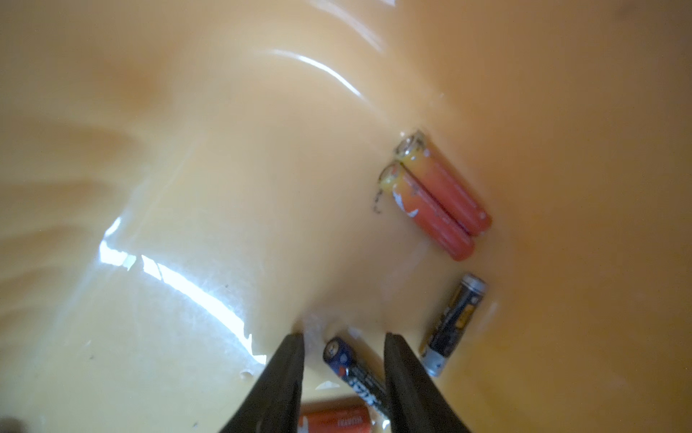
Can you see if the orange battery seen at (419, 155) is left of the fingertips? no
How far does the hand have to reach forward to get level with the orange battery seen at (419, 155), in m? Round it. approx. 0.02 meters
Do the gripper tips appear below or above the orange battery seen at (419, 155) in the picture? below
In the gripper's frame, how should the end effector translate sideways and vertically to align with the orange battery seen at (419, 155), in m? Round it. right 0.02 meters and up 0.07 meters
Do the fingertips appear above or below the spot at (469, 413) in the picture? above
